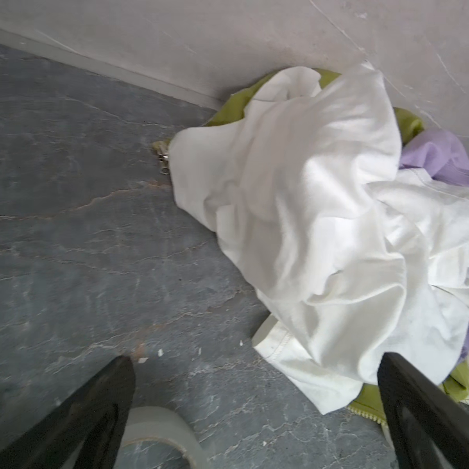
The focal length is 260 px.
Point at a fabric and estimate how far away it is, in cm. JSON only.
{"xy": [353, 241], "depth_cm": 20.6}
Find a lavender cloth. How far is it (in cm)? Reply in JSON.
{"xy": [434, 152], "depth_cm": 26.9}
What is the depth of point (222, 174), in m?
0.274
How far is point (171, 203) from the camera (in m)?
0.276
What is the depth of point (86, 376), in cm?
20.3
